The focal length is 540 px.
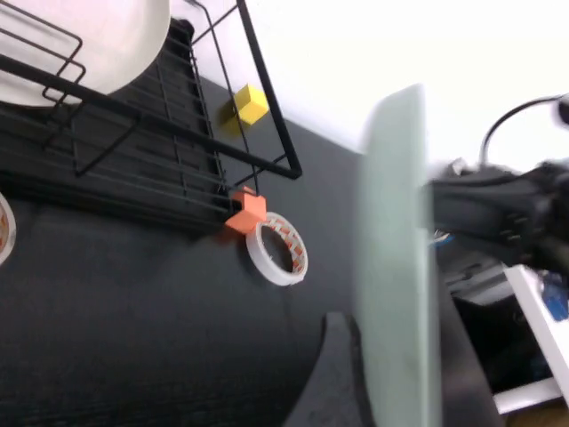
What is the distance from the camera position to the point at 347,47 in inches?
32.00

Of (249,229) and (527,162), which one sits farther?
(527,162)

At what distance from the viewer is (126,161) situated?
0.56 m

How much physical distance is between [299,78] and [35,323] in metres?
0.56

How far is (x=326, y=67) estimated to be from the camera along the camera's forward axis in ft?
2.74

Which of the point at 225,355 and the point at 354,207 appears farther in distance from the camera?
the point at 354,207

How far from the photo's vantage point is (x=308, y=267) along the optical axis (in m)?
0.72

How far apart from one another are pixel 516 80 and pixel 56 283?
86.8 cm

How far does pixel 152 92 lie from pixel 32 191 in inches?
9.22

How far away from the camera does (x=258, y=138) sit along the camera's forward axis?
80.2 centimetres

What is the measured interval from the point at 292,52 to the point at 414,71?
8.91 inches

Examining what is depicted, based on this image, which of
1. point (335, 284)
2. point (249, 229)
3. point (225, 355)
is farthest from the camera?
point (335, 284)

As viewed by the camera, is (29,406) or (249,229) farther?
(249,229)

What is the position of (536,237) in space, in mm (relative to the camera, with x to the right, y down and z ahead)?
(151, 10, 320)

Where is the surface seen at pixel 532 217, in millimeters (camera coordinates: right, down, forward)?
(145, -2, 313)

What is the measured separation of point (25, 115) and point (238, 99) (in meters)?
0.37

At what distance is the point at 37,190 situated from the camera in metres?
0.47

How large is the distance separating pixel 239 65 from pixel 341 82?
7.04 inches

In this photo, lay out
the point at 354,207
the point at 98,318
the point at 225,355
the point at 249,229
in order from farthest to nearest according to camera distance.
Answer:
the point at 354,207, the point at 249,229, the point at 225,355, the point at 98,318

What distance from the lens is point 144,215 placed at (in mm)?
545

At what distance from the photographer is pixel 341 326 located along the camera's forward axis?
0.10m

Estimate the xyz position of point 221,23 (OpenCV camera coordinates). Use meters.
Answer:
(-0.080, -0.264, 0.722)

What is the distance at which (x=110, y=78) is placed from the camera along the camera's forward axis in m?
0.49
